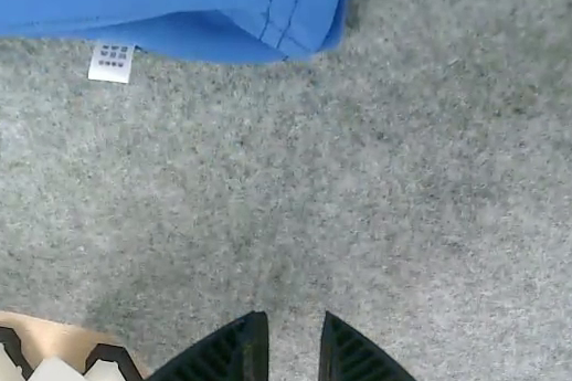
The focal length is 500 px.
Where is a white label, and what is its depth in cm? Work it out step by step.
Position in the image: (113, 60)
Edge pixels: (90, 60), (130, 64)
Size in the image = sqrt((130 - 90)^2 + (64 - 60)^2) = 40 px
Real size: about 1.5 cm
Distance = focal length * real size / size in the image = 500 * 1.5 / 40 = 18.8 cm
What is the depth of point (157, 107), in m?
0.202
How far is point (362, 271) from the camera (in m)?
0.228
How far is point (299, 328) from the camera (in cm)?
24.1
